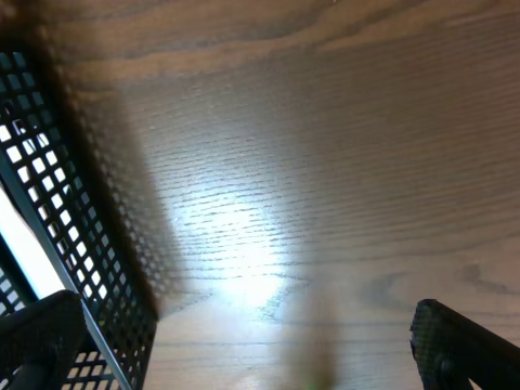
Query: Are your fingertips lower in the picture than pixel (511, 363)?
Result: no
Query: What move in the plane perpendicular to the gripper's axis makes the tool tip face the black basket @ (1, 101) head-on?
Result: 13.4 cm left; 3.8 cm up
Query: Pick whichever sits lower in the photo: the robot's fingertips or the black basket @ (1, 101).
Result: the robot's fingertips
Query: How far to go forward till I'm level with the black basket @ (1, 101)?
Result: 12.2 cm
